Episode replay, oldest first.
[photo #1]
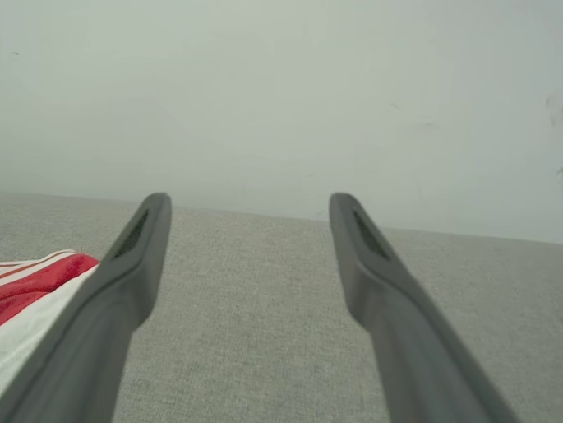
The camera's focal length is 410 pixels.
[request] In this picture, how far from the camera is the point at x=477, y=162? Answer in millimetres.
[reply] 606 mm
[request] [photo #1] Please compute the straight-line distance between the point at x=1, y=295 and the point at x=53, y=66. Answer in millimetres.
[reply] 461 mm
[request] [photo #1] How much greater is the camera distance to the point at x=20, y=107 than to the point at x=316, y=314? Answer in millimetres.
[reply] 326 mm
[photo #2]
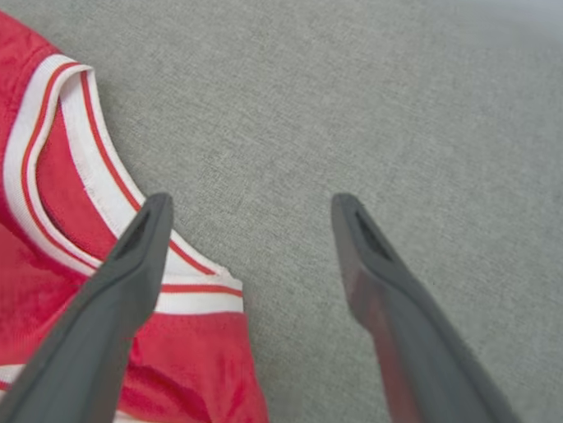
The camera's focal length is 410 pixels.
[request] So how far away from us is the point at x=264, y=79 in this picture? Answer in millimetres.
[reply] 245 mm
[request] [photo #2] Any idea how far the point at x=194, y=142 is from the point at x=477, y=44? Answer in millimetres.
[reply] 216 mm
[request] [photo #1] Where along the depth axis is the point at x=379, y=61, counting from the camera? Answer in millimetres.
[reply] 554 mm
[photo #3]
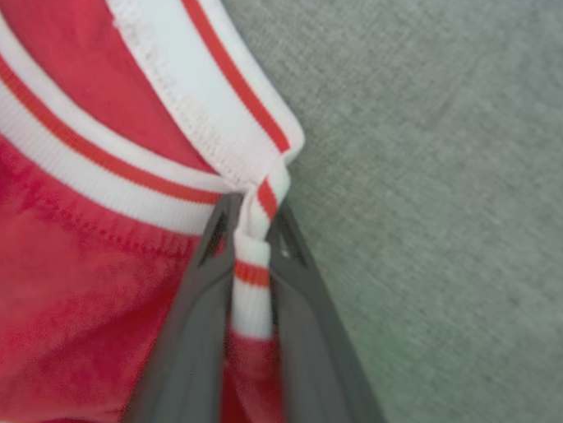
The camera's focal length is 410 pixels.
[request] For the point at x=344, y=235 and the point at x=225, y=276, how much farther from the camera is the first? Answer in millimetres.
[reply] 24 mm
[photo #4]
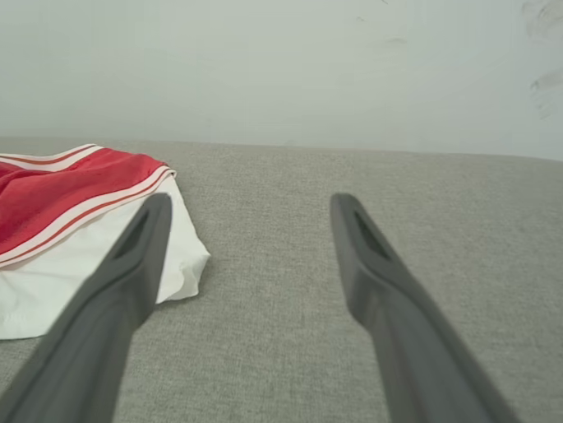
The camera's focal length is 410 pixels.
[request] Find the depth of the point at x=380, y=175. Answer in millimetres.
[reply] 379 mm
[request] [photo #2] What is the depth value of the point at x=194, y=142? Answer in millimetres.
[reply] 224 mm
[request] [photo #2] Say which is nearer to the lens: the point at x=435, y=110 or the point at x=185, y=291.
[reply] The point at x=185, y=291
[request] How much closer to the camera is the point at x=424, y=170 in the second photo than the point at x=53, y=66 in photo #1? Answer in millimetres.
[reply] 360 mm
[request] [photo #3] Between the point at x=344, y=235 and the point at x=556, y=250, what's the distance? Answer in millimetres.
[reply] 55 mm
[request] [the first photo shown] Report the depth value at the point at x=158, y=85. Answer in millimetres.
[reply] 600 mm
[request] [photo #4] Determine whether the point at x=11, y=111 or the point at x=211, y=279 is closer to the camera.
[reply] The point at x=211, y=279
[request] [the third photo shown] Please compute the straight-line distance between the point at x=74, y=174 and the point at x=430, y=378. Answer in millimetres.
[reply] 101 mm
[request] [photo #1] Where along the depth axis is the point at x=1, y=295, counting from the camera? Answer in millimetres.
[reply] 289 mm
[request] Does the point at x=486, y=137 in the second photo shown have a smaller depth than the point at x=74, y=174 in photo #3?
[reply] No
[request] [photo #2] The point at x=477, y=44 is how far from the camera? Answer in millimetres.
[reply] 289 mm
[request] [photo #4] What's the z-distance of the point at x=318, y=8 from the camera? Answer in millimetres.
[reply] 518 mm
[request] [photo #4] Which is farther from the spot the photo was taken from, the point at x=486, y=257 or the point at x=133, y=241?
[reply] The point at x=486, y=257
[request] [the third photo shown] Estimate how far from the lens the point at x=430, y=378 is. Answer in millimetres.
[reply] 108 mm
